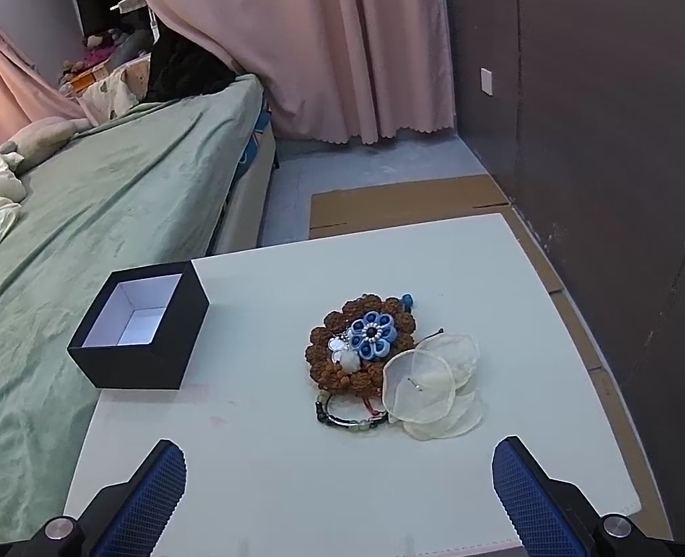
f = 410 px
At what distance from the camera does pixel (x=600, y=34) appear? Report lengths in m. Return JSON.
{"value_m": 0.588}
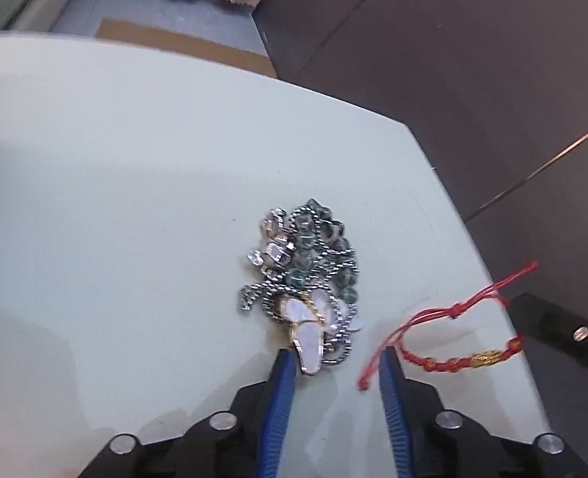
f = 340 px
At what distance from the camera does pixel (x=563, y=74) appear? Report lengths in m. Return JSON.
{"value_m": 0.441}
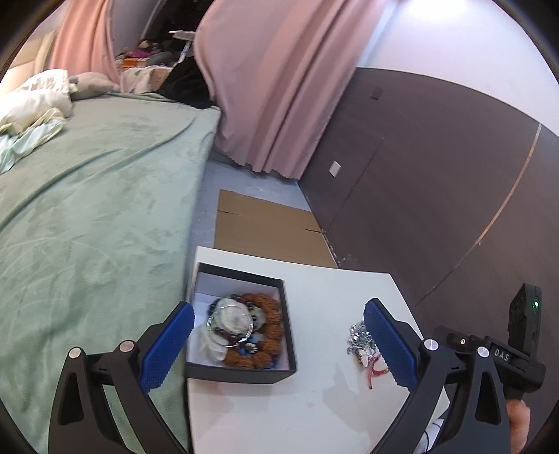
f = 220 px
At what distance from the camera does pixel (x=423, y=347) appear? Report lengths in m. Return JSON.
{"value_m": 0.061}
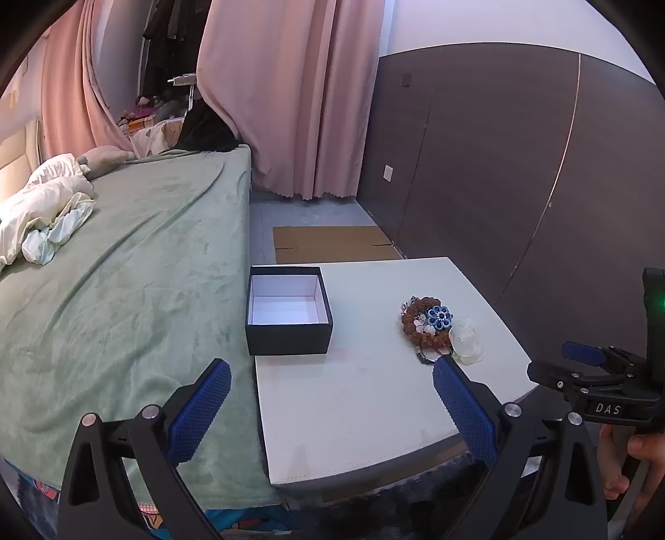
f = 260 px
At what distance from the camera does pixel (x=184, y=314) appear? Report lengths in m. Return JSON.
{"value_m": 0.351}
